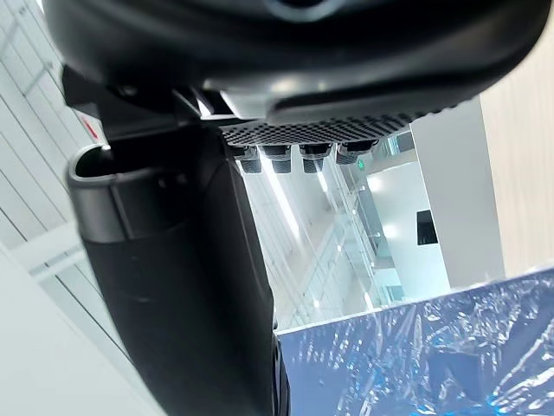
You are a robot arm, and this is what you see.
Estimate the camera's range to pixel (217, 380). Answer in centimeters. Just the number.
6.0
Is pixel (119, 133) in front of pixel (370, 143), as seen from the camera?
yes
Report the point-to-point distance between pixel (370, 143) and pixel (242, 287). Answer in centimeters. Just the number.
7.6
